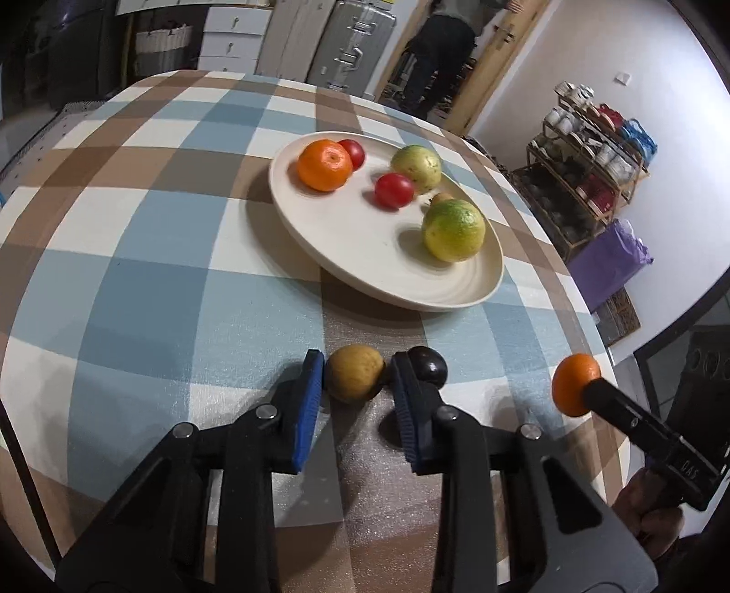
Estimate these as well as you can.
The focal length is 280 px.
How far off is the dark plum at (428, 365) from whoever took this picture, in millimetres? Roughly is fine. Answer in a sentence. Along the camera's viewing axis, the dark plum at (428, 365) is 148 millimetres out.
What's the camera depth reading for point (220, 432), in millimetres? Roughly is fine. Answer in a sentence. Point (220, 432) has a depth from the camera of 71 millimetres.
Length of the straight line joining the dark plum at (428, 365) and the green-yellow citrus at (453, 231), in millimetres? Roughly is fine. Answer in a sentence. Between the dark plum at (428, 365) and the green-yellow citrus at (453, 231), the distance is 107 millimetres.
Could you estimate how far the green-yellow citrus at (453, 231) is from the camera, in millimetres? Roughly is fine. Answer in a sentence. The estimated depth of the green-yellow citrus at (453, 231) from the camera is 202 millimetres.
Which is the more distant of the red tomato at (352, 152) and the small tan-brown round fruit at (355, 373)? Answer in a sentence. Seen from the camera, of the red tomato at (352, 152) and the small tan-brown round fruit at (355, 373) the further one is the red tomato.
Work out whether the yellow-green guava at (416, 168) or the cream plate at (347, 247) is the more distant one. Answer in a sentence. Depth comparison of the yellow-green guava at (416, 168) and the cream plate at (347, 247): the farther is the yellow-green guava.
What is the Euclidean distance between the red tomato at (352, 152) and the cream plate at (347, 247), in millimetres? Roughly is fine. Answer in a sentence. From the red tomato at (352, 152) to the cream plate at (347, 247) it is 104 millimetres.
